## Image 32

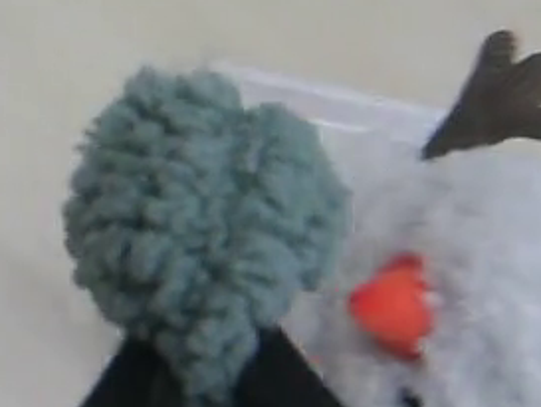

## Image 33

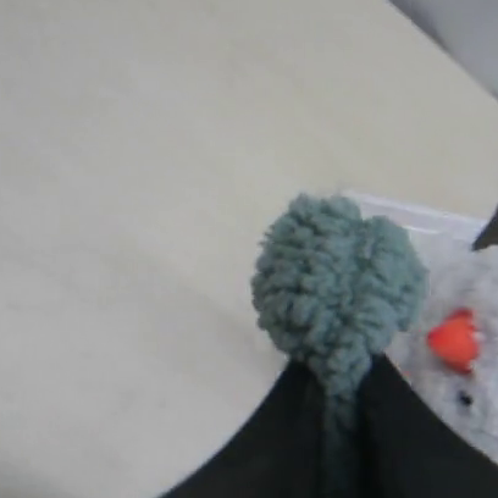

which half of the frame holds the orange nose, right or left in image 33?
right
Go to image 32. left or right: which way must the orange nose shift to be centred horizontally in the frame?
left
